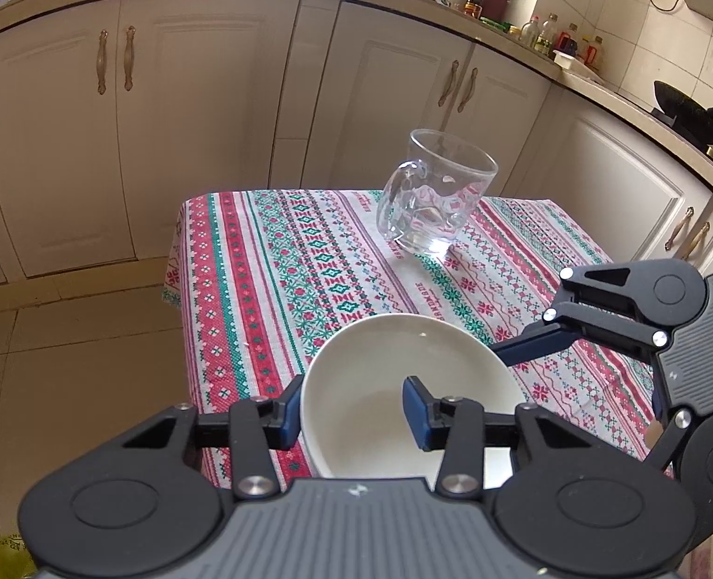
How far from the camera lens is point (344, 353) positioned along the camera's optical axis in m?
0.16

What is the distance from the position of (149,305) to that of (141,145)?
0.44 meters

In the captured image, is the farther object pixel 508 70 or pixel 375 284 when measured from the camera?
pixel 508 70

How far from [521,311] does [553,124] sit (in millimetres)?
978

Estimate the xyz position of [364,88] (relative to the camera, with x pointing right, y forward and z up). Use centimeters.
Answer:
(1.8, 73.5, 48.4)

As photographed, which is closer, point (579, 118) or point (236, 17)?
point (236, 17)

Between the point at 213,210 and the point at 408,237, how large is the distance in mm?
176

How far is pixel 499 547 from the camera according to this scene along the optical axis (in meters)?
0.04

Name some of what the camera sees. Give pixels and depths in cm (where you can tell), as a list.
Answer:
- white bowl (399, 359): 18.0 cm
- patterned tablecloth (277, 276): 25.1 cm
- clear glass mug (436, 192)

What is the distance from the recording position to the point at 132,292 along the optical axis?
2.801 feet

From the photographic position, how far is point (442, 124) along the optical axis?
2.915 feet

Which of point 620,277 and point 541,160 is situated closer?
point 620,277

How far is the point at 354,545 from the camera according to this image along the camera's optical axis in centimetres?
4.0

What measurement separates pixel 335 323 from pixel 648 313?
0.19 meters

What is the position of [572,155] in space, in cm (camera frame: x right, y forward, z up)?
(67.5, 88.3, 42.8)

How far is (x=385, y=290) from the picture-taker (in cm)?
26.9

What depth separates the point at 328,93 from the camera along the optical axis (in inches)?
28.17

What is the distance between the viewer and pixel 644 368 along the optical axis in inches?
10.91
